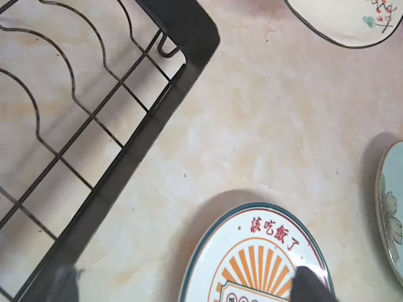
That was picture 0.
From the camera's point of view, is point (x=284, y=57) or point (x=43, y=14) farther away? point (x=284, y=57)
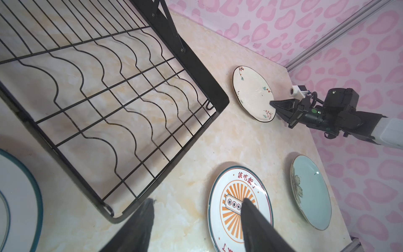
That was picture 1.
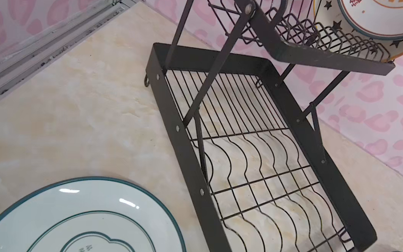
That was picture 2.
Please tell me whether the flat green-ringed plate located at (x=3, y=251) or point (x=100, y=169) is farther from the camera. point (x=100, y=169)
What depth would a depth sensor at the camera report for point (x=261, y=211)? 15.0 inches
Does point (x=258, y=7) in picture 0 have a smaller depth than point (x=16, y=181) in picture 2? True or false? false
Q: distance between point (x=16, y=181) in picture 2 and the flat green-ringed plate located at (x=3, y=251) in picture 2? 3.0 inches
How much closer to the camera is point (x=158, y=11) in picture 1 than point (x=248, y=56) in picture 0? 3.0 inches
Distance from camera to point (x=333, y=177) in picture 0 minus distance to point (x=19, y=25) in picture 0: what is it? 8.0 inches
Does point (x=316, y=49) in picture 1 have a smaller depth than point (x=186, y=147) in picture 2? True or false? false
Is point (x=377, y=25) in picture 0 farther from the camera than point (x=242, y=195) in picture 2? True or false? false
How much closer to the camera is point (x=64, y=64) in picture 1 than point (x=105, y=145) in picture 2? 6.2 inches
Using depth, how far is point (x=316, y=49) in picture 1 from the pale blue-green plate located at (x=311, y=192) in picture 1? 23.4 inches
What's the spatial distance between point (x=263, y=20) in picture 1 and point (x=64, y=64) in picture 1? 24.6 inches
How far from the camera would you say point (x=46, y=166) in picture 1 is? 7.4 inches
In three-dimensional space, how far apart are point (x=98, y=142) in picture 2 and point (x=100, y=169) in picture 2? 1.6 inches
